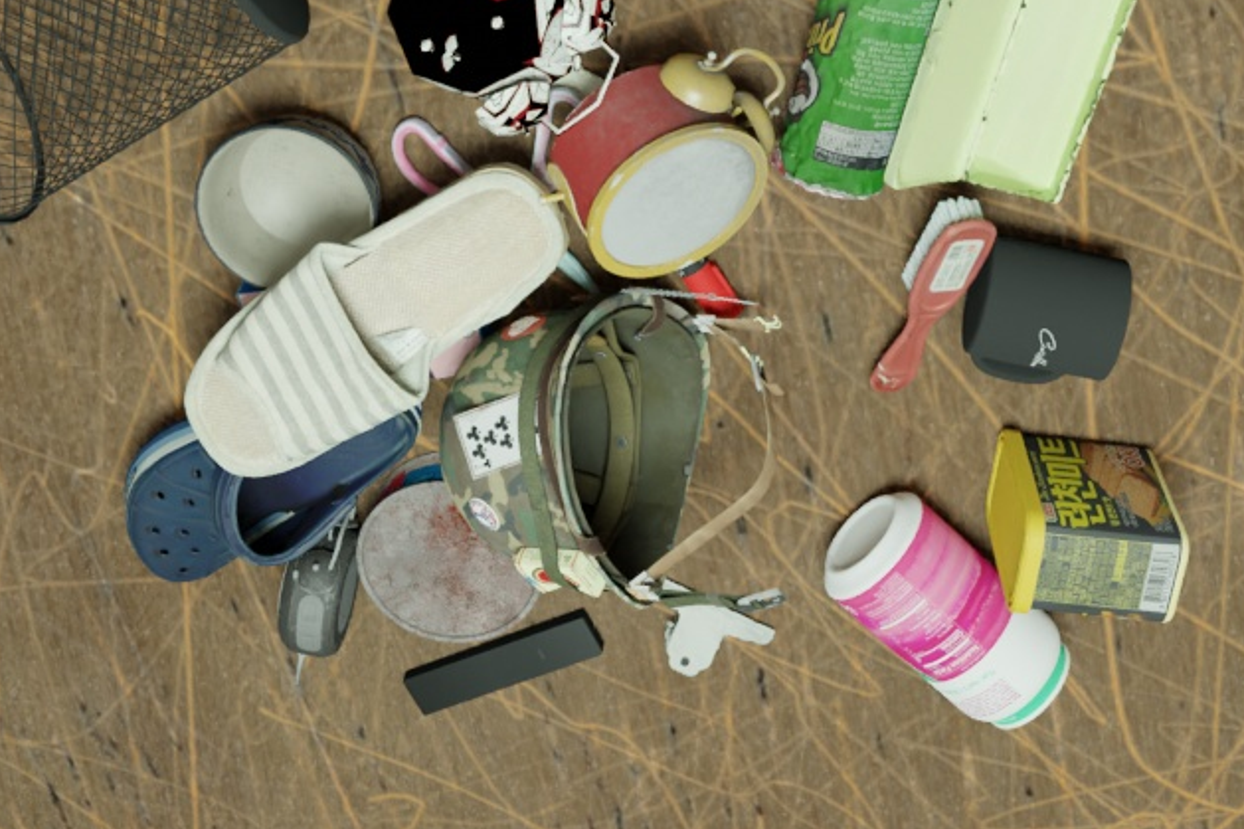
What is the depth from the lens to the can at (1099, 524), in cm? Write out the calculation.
Edges: (987, 525), (1183, 525)
True size across the view ~ 12.6 cm
Apparent size = 1183 - 987 = 196 px
Focal length ~ 1810 px
Distance from the camera = focal length * true size / apparent size = 1810 * 12.6 / 196 = 116.4 cm
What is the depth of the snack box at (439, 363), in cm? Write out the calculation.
Edges: (234, 300), (476, 349)
True size across the view ~ 16.3 cm
Apparent size = sqrt((476 - 234)**2 + (349 - 300)**2) = 247 px
Distance from the camera = focal length * true size / apparent size = 1810 * 16.3 / 247 = 119.4 cm
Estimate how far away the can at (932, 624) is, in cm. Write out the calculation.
Edges: (845, 519), (1048, 706)
True size across the view ~ 18.6 cm
Apparent size = sqrt((1048 - 845)**2 + (706 - 519)**2) = 276 px
Distance from the camera = focal length * true size / apparent size = 1810 * 18.6 / 276 = 122.0 cm
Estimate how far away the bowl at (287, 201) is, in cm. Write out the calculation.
Edges: (202, 237), (363, 147)
True size across the view ~ 11.7 cm
Apparent size = sqrt((363 - 202)**2 + (237 - 147)**2) = 184 px
Distance from the camera = focal length * true size / apparent size = 1810 * 11.7 / 184 = 115.1 cm
